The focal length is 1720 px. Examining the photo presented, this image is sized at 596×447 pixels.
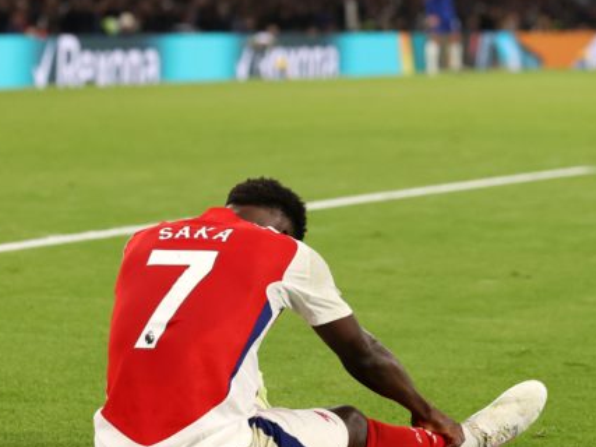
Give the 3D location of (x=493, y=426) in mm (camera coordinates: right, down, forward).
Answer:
(688, 715, 6040)

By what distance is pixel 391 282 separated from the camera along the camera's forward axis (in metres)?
10.1

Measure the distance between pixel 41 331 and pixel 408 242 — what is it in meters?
4.03

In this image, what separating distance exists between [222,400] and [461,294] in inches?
182

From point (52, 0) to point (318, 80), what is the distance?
6.14 meters

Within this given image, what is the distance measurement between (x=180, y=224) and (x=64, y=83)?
29.9 m

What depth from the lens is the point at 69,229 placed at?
12.5 metres

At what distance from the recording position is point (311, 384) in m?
7.30

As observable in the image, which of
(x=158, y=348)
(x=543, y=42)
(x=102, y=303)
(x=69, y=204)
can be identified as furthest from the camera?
(x=543, y=42)

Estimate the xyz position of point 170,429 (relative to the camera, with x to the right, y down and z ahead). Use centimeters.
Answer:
(-38, 62, 519)

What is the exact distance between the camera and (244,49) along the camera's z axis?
40.1 m

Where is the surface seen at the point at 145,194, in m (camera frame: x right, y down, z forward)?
(-1.31, -0.25, 14.88)

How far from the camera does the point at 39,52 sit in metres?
34.7

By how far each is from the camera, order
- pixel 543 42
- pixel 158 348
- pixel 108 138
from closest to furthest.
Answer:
pixel 158 348 < pixel 108 138 < pixel 543 42

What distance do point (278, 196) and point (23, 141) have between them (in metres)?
14.9

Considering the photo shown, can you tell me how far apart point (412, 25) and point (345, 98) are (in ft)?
70.0

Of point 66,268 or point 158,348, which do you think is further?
point 66,268

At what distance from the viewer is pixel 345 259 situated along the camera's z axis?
1112cm

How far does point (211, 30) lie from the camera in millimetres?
42303

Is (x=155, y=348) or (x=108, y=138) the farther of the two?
(x=108, y=138)

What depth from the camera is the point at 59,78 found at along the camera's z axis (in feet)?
114

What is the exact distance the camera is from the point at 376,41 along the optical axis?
43701 millimetres

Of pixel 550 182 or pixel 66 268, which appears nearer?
pixel 66 268
